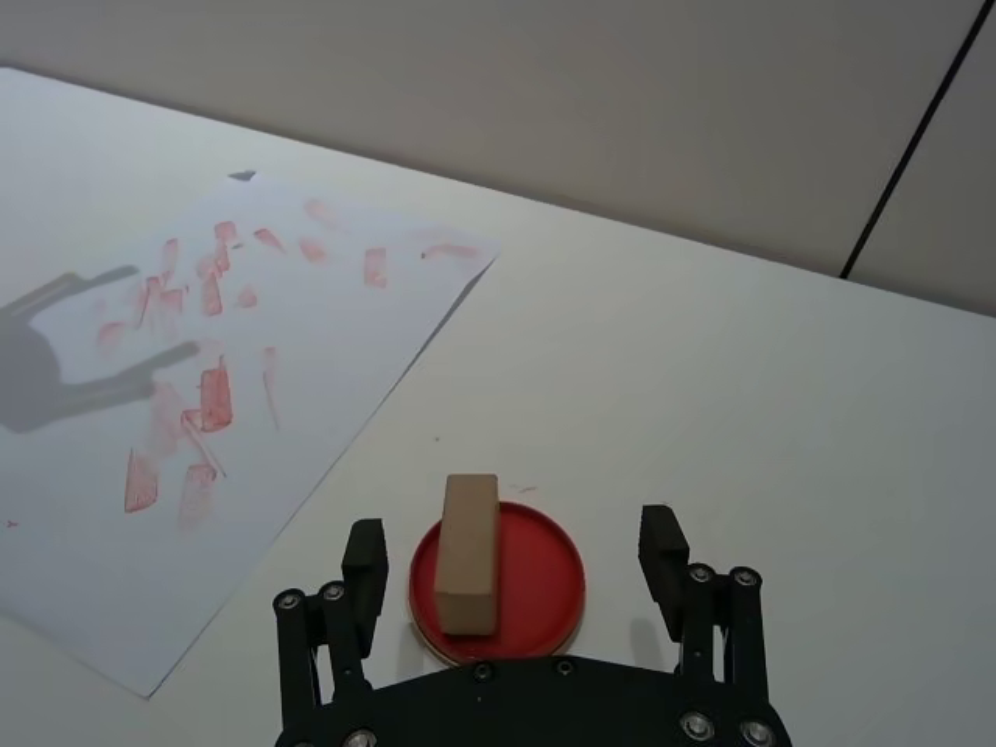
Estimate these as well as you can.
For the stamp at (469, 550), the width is 21mm.
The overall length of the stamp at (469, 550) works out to 57mm.
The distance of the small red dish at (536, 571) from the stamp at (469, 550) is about 42mm.
